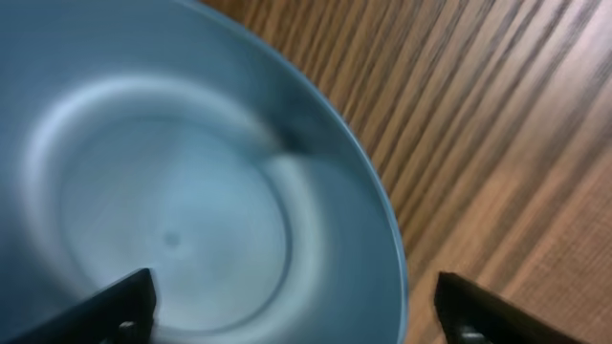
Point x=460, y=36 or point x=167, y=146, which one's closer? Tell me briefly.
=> Should be point x=460, y=36.
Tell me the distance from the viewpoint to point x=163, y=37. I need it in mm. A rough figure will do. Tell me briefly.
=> 121 mm from the camera.
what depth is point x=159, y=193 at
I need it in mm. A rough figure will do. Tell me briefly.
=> The depth is 141 mm.
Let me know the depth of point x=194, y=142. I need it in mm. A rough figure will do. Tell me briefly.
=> 133 mm, roughly.
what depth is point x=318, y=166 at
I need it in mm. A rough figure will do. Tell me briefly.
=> 130 mm from the camera.
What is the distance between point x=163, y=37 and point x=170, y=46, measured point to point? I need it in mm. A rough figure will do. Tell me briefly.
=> It's about 4 mm.
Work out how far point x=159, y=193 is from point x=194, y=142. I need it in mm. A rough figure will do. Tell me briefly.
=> Somewhere around 31 mm.
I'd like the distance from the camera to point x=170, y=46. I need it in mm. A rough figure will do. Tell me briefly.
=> About 121 mm.
